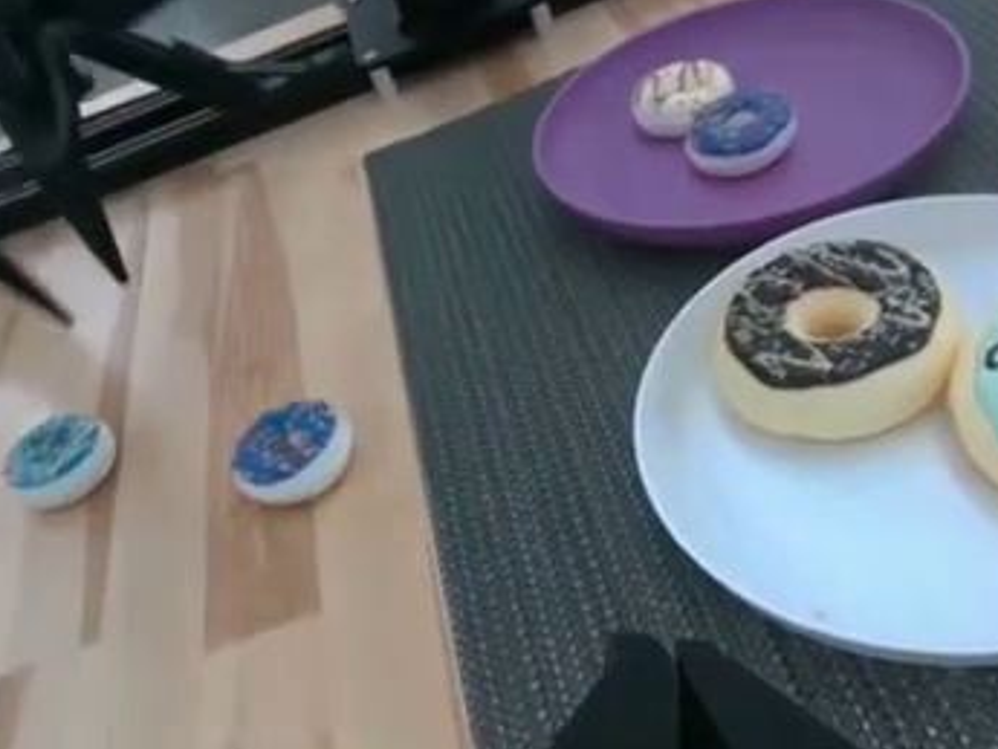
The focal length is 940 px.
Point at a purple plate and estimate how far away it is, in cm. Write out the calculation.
Pixel: (851, 53)
Opposite edges: (554, 192), (960, 37)
Apparent size = √((960 − 554)² + (192 − 37)²) = 435 px
Physical size ≈ 19.1 cm
Depth = focal length × physical size / apparent size = 940 × 19.1 / 435 = 41.3 cm
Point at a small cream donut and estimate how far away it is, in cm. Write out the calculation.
Pixel: (684, 85)
Opposite edges: (640, 128), (712, 61)
Apparent size = √((712 − 640)² + (128 − 61)²) = 98 px
Physical size ≈ 5.0 cm
Depth = focal length × physical size / apparent size = 940 × 5.0 / 98 = 48.0 cm
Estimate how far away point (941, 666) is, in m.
0.26
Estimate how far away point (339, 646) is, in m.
0.32
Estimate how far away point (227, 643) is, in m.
0.34
